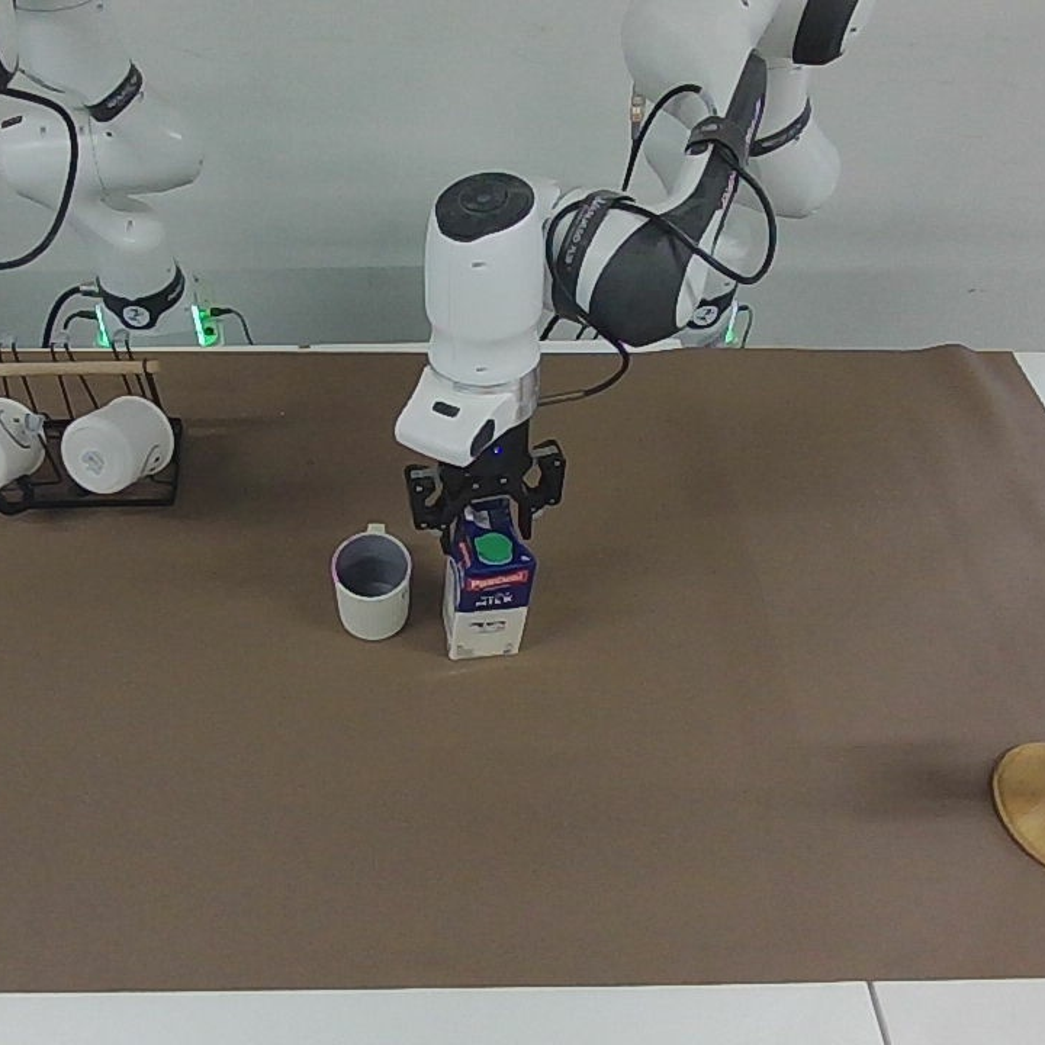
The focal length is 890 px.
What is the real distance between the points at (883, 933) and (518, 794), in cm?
35.0
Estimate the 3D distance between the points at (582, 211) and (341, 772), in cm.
57.3
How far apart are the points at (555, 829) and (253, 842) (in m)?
0.292
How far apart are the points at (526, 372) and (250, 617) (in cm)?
47.2
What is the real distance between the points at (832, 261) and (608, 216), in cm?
152.9
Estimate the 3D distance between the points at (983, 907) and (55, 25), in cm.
128.6
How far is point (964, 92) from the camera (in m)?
1.629
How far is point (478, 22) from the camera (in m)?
1.489
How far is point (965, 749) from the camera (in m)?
0.922
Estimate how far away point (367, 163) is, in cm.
169.2
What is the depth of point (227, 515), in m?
1.078
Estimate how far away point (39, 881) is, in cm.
82.7
